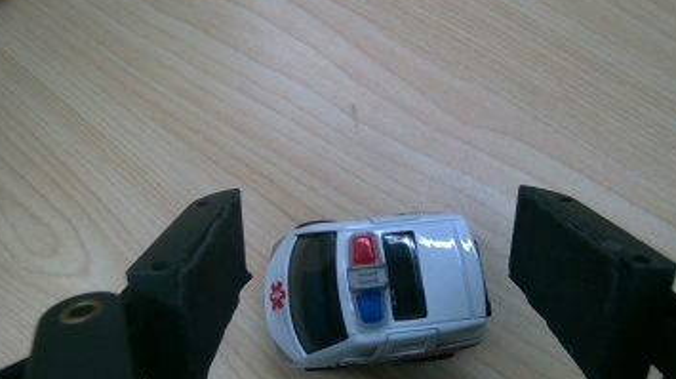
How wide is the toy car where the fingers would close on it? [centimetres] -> Approximately 3.5 cm.
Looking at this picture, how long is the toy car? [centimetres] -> Approximately 5.7 cm.
